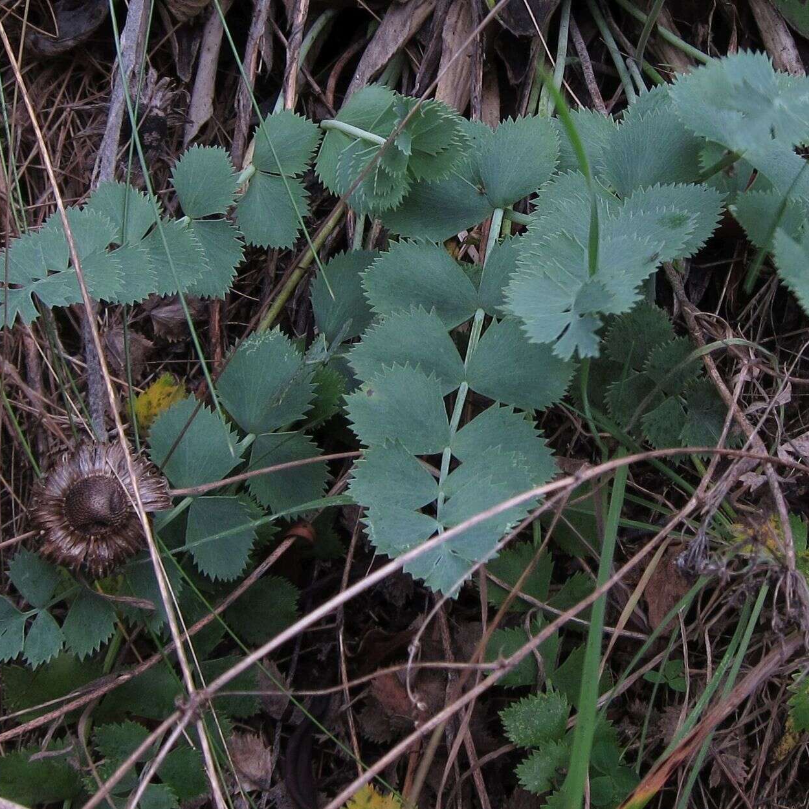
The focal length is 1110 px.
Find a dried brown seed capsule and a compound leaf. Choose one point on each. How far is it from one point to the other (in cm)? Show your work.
Dried brown seed capsule: at (96, 507), depth ≈ 43.7 cm
Compound leaf: at (410, 347), depth ≈ 44.4 cm
Offset across the image ≈ 13.8 cm
Depth offset = 44.4 - 43.7 = 0.7 cm
Straight-line distance = √(offset across the image² + depth offset²) = √(13.8² + 0.7²) = 13.8 cm
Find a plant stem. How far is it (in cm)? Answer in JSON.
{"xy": [593, 657], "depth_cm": 39.7}
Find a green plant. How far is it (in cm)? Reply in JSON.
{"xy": [494, 332], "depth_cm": 44.8}
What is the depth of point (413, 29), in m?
0.540
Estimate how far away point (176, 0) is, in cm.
54.8
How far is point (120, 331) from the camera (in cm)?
52.7
